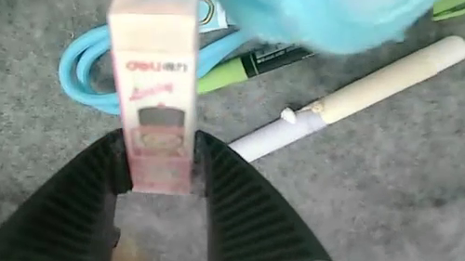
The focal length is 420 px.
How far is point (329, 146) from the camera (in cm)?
20.9
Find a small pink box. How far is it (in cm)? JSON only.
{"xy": [154, 77], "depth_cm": 10.1}
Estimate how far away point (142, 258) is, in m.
0.253
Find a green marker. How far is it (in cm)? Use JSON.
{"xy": [241, 70], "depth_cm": 18.2}
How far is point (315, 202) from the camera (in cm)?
22.7
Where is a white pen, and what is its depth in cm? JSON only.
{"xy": [366, 90], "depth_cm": 18.4}
